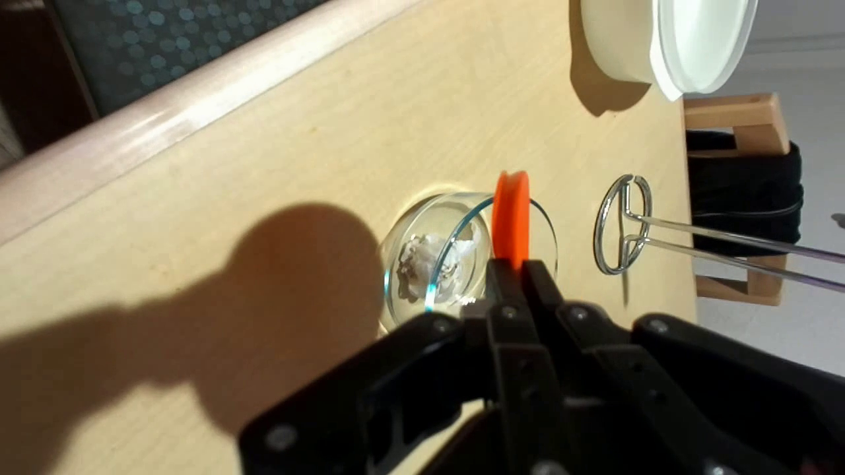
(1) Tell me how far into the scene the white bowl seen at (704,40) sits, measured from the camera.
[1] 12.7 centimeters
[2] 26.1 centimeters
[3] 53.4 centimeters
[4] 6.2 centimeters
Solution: 3
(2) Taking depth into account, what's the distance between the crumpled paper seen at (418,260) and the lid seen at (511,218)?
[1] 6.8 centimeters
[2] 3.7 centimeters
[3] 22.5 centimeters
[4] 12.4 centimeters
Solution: 3
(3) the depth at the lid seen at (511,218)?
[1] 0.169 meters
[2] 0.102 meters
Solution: 1
